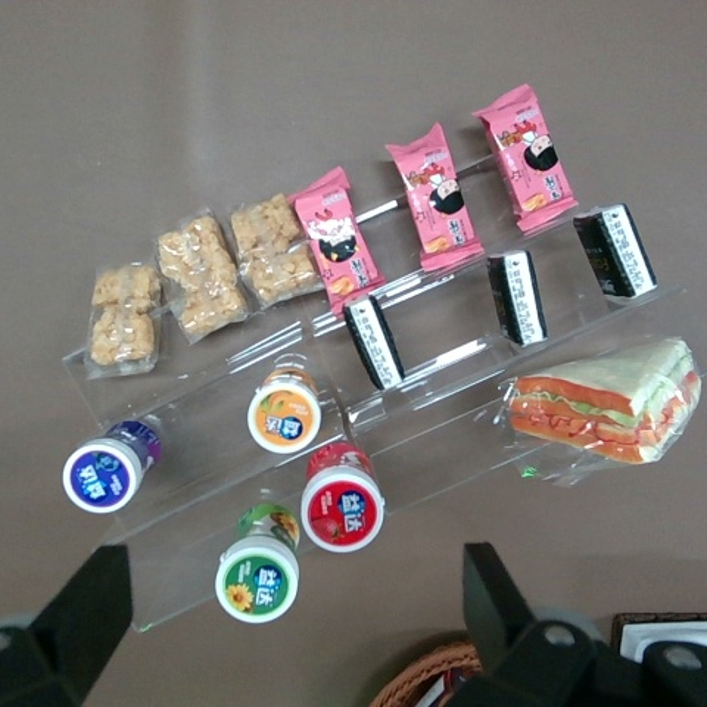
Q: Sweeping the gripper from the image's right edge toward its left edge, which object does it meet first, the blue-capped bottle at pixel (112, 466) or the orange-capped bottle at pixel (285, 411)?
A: the orange-capped bottle
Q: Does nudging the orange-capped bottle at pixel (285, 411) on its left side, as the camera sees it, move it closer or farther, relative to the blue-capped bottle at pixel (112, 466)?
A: farther
